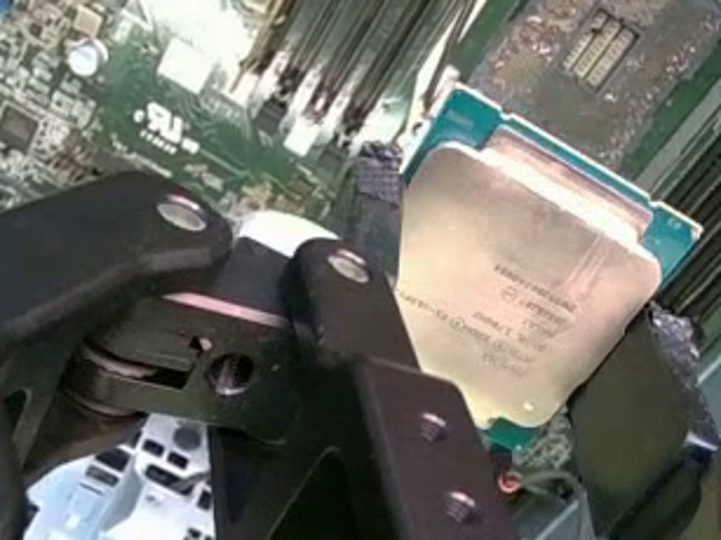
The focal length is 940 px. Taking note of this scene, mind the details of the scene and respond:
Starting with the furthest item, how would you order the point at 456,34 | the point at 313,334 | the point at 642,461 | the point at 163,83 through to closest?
1. the point at 163,83
2. the point at 456,34
3. the point at 642,461
4. the point at 313,334

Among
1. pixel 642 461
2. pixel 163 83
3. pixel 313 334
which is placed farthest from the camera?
pixel 163 83

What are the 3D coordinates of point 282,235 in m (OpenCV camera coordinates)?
(-0.010, -0.004, 0.124)

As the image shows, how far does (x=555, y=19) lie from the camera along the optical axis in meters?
0.254

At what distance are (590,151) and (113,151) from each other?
143 mm

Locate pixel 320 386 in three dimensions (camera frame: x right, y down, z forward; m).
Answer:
(-0.004, 0.012, 0.093)

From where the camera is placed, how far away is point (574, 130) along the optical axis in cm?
26.8

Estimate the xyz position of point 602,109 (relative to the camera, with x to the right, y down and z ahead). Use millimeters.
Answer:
(69, -45, 264)

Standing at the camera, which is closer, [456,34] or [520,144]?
[520,144]

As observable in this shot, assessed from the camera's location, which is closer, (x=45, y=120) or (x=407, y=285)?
(x=407, y=285)

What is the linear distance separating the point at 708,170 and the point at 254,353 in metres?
0.202

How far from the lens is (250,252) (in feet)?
0.382

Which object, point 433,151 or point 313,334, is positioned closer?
point 313,334

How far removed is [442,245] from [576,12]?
13.5 cm

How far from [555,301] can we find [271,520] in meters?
0.068

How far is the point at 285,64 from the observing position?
0.268m

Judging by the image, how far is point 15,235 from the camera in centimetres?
9.1

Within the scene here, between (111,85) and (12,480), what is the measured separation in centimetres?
23.1

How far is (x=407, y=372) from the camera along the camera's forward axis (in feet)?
0.302

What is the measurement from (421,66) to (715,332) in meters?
0.127

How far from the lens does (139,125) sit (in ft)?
0.941

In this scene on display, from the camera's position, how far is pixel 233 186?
0.961 ft

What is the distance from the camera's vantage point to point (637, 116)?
0.263 meters
